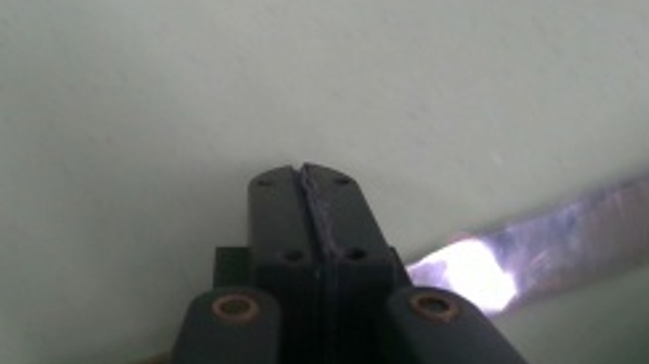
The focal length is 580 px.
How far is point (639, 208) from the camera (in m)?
0.11
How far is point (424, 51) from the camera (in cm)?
11.2
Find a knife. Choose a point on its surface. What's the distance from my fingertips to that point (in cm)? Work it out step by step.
Where the fingertips would meet: pixel (289, 213), depth ≈ 11.2 cm
Knife: pixel (634, 221), depth ≈ 10.8 cm
Forward = object depth - fingertip depth = 10.8 - 11.2 = -0.4 cm
Right of the fingertips ≈ 6.5 cm
Down from the fingertips ≈ 0.1 cm
Straight-line distance = √(forward² + right² + down²) = √((-0.4)² + 6.5² + 0.1²) = 6.5 cm
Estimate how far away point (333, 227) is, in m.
0.08
